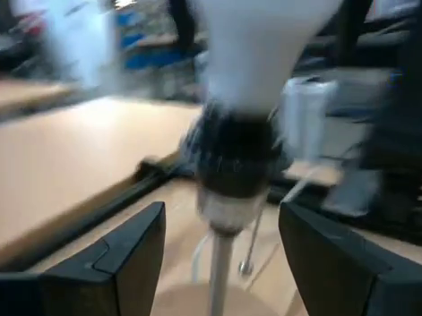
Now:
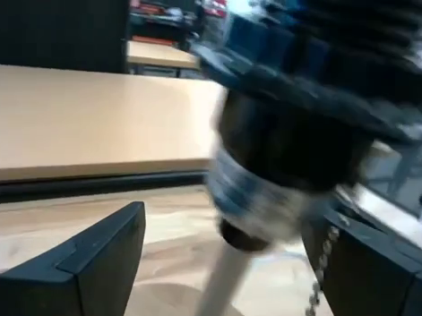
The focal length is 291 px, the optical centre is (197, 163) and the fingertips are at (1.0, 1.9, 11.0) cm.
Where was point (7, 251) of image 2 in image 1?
out of view
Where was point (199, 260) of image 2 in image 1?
[168, 261]
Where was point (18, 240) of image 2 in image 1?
out of view
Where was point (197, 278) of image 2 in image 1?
[173, 278]
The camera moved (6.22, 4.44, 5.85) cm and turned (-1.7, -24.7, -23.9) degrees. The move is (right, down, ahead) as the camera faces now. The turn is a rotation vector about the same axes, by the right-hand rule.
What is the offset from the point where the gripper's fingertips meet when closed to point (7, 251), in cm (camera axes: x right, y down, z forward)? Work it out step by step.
In image 1: out of view, so can't triangulate
Depth ≈ 27.1 cm
Right of the camera ≈ -17.9 cm
Down from the camera ≈ 8.2 cm
From the fingertips = (right, down, depth) - fingertips = (-17.9, 8.2, 27.1) - (1.0, 1.9, 11.0) = (-18.9, 6.3, 16.1) cm
Would the fingertips close on that exact spot? no
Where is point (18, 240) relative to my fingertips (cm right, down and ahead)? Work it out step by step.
In image 1: out of view, so can't triangulate
Depth ≈ 28.5 cm
Right of the camera ≈ -17.7 cm
Down from the camera ≈ 7.6 cm
From the fingertips = (right, down, depth) - fingertips = (-17.7, 7.6, 28.5) - (1.0, 1.9, 11.0) = (-18.7, 5.7, 17.5) cm
Would the fingertips close on that exact spot? no
